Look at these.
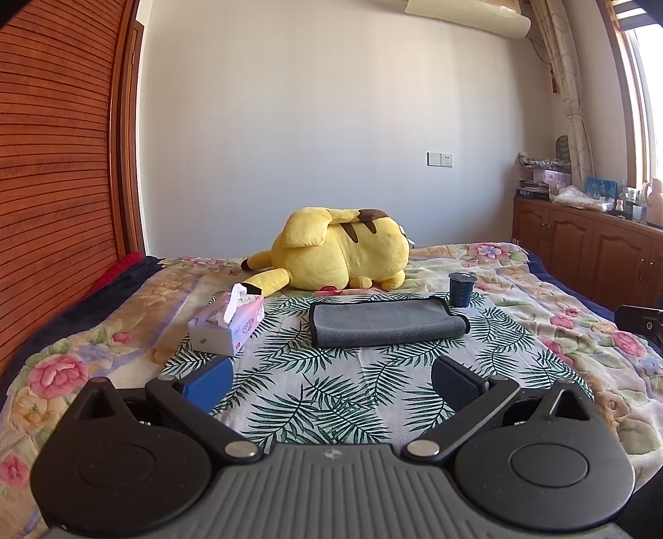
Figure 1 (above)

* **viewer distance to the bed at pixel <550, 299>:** 28.3 inches
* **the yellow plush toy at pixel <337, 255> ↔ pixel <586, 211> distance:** 51.2 inches
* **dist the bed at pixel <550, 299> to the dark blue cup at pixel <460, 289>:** 13.7 inches
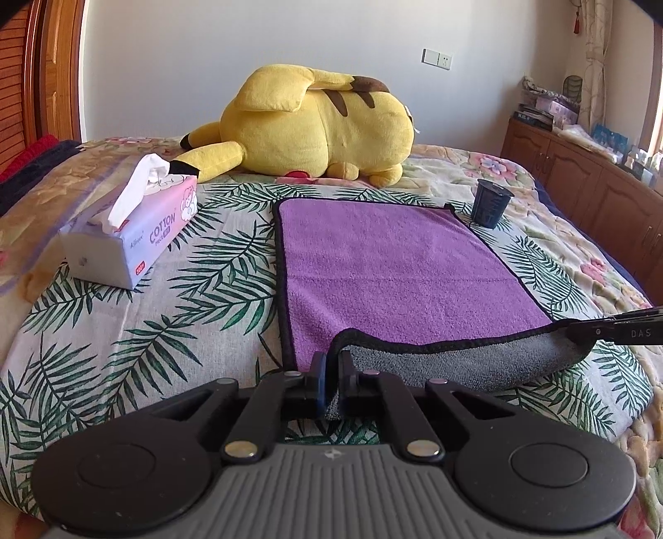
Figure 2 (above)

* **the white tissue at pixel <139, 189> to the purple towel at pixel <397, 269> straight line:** 10.0 inches
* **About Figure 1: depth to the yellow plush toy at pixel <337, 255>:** 31.3 inches
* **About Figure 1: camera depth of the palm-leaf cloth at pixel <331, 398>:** 15.1 inches
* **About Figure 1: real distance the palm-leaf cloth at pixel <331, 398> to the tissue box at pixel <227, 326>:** 7.8 inches
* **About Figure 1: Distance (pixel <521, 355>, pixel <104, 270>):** 40.9 inches
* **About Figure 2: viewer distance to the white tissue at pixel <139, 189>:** 8.7 inches
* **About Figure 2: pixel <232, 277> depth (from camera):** 10.1 inches
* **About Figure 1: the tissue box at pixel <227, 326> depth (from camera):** 18.1 inches
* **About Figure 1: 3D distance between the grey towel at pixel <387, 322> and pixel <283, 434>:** 12.3 inches
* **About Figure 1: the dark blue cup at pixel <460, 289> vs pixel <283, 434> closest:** Pixel <283, 434>
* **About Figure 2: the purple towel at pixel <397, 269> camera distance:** 11.7 inches
